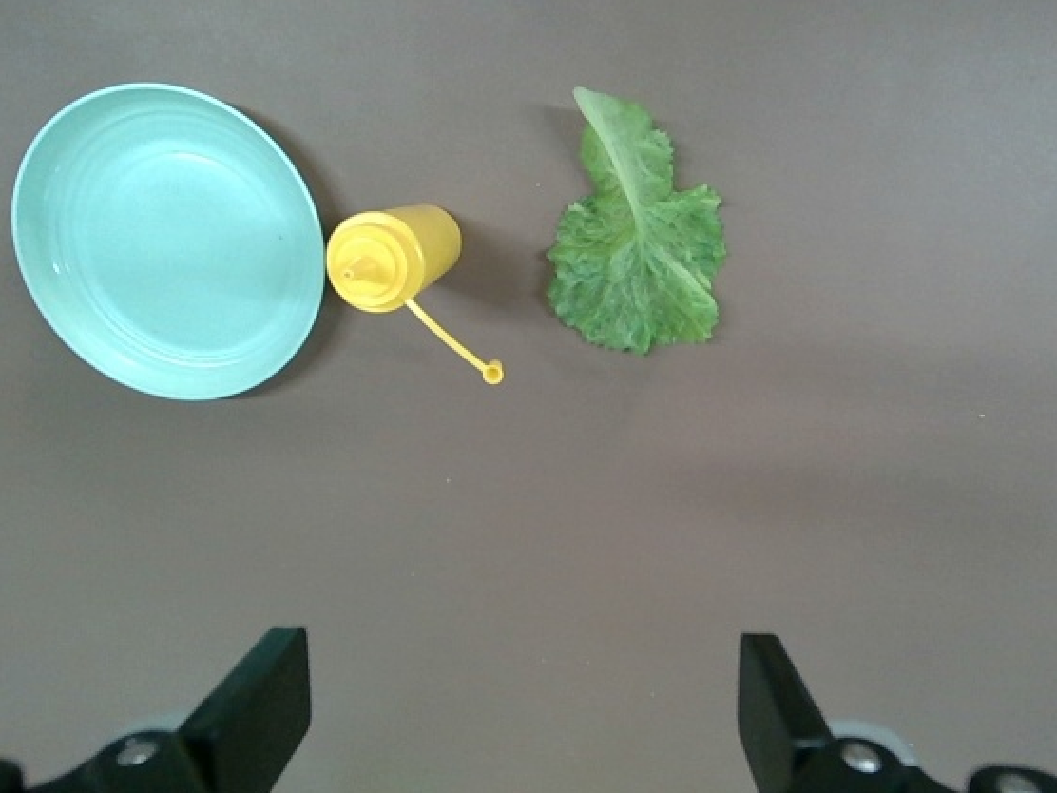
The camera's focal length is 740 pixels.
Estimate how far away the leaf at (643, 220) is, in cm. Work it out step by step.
Real size ~ 14.0 cm
Opposite edges: (622, 348), (658, 130)
Size in the image = sqrt((658 - 622)**2 + (348 - 130)**2) = 221 px
Depth = focal length * real size / size in the image = 740 * 14.0 / 221 = 46.9 cm
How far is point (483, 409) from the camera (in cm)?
51.9
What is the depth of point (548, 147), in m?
0.469
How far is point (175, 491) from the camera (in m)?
0.539
